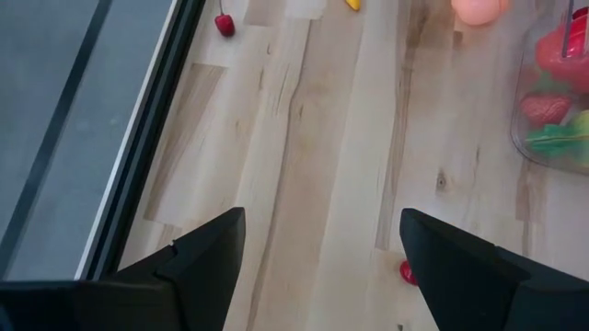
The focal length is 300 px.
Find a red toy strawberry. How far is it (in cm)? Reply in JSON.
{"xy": [545, 107], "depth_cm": 23.7}
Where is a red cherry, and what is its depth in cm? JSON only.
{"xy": [224, 21], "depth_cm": 31.5}
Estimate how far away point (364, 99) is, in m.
0.289
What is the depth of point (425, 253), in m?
0.089
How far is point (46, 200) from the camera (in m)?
1.281
